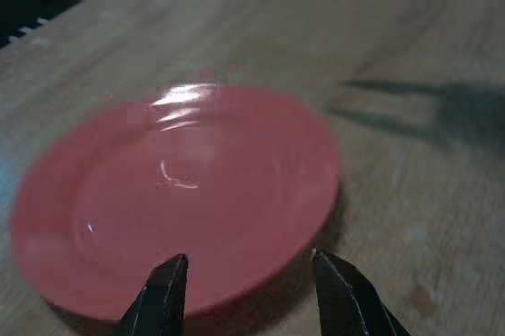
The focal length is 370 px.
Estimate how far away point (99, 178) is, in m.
0.255
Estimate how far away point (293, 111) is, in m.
0.256
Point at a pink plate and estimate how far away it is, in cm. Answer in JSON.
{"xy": [219, 174], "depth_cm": 23.8}
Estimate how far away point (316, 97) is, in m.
0.285
